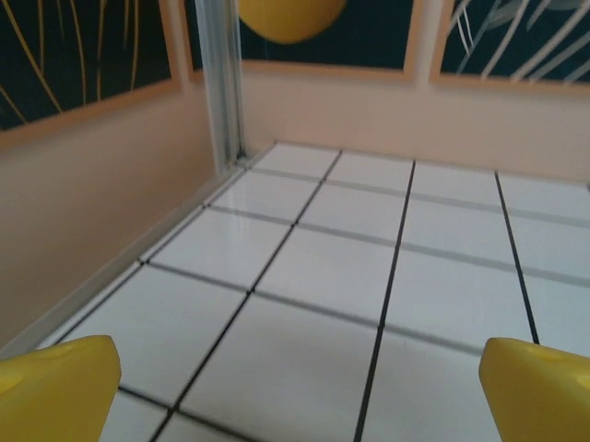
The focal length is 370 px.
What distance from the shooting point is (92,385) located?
0.285ft

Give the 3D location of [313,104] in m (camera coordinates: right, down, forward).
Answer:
(0.028, -0.162, 0.497)

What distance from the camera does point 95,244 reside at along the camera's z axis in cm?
35.0

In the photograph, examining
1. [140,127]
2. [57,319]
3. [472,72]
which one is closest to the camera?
[57,319]

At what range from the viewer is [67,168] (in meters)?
0.314

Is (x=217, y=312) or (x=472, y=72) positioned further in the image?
(x=472, y=72)

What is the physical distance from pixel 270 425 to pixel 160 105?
1.168 feet

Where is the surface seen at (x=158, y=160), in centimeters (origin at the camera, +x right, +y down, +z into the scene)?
(-15.7, -7.3, 42.3)

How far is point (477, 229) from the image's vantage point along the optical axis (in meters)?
0.352

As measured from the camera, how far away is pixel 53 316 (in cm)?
27.3

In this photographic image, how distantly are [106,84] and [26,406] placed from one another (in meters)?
0.344

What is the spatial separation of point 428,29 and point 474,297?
1.006ft

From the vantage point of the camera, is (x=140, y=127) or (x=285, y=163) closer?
(x=140, y=127)

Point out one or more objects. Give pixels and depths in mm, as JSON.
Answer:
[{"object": "peach side wall", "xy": [83, 203], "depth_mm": 333}, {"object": "aluminium post", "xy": [219, 83], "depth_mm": 496}]

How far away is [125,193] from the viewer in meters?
0.381

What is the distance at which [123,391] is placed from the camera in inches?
8.29

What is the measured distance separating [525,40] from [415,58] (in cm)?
11.2

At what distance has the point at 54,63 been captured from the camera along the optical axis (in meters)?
0.291
